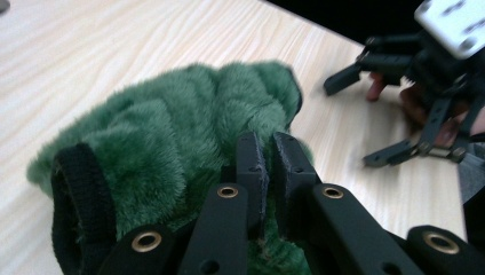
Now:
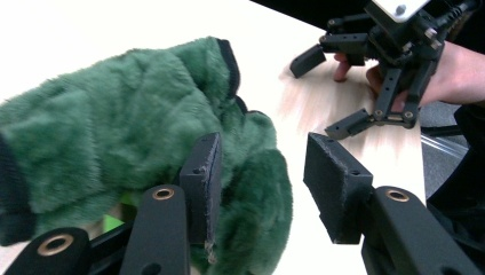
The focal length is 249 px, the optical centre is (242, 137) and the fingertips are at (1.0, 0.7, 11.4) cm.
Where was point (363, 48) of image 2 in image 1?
[404, 72]
